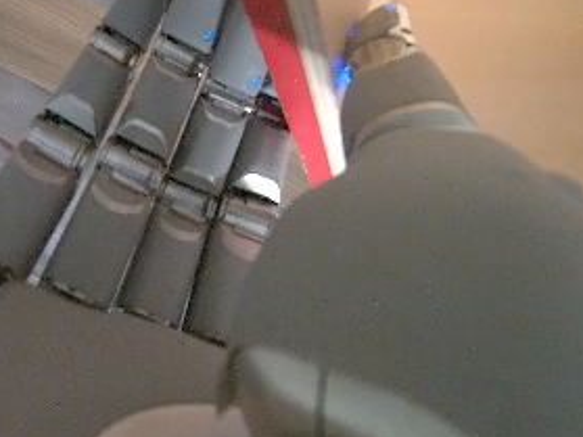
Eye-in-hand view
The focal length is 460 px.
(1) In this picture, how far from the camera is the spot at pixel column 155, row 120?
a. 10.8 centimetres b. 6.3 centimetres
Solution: a
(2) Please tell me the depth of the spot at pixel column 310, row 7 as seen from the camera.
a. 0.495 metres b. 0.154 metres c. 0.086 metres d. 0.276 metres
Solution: c
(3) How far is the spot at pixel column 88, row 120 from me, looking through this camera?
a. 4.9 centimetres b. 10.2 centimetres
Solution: b
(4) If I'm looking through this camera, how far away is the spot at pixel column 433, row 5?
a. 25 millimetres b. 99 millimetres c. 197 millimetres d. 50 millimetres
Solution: c
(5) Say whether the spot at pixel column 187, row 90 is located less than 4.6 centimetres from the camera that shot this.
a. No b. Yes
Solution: a
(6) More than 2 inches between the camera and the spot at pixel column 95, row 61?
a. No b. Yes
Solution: b
